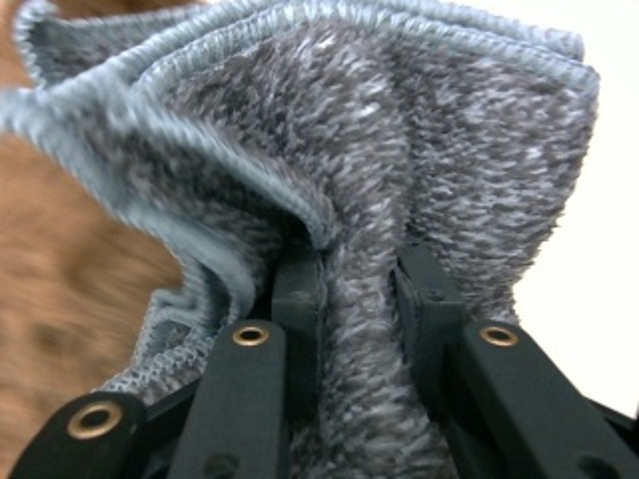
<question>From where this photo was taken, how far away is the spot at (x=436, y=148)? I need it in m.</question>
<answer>0.096</answer>
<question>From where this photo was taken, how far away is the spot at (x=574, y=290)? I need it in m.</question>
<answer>0.203</answer>
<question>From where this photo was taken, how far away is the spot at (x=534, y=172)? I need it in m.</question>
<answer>0.094</answer>
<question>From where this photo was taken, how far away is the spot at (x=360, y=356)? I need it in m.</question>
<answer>0.078</answer>
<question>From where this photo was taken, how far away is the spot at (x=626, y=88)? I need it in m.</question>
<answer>0.272</answer>
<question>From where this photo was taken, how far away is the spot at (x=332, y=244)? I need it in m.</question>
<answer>0.089</answer>
